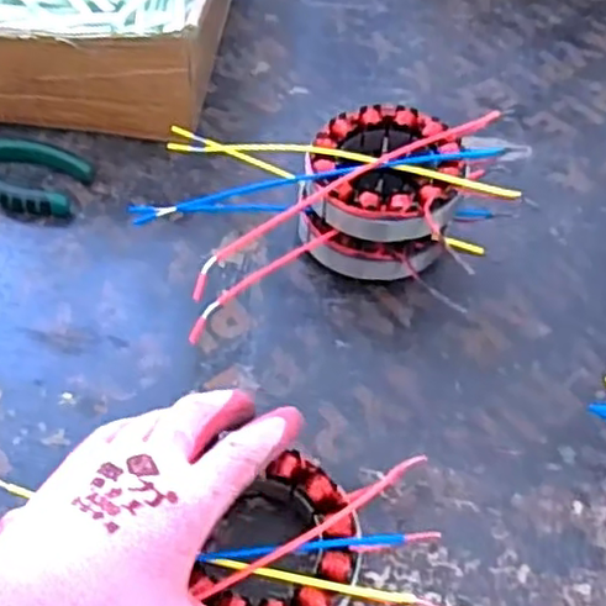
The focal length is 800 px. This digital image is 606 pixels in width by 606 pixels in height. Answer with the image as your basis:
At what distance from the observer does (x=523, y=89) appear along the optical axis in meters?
0.600

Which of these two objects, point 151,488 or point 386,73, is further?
point 386,73

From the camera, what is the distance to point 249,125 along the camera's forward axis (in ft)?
1.833

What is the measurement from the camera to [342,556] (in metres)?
0.354

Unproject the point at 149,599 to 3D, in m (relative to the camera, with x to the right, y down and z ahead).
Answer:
(-0.055, 0.106, 0.287)

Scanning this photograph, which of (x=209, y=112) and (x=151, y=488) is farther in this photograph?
(x=209, y=112)

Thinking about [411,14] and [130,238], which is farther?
[411,14]

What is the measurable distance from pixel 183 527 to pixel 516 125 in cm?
39.1

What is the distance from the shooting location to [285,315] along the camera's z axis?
1.525 feet

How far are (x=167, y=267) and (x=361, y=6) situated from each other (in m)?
0.306

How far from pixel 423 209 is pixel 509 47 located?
0.855 ft

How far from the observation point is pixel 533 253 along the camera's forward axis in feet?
1.661

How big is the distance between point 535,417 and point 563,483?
0.036 meters

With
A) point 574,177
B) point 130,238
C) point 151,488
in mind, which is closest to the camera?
point 151,488

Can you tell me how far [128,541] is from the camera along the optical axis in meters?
0.287

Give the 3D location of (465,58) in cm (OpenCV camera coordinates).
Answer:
(12.0, -18.4, 62.1)

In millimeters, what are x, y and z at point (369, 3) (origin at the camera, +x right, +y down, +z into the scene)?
(52, -243, 657)

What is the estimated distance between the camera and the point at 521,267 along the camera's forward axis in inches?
19.68

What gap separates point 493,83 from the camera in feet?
1.981

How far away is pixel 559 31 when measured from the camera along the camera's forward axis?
64.8 cm

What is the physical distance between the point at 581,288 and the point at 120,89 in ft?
0.991

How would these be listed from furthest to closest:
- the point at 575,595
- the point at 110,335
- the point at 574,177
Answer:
1. the point at 574,177
2. the point at 110,335
3. the point at 575,595

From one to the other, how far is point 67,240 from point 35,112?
0.104 m
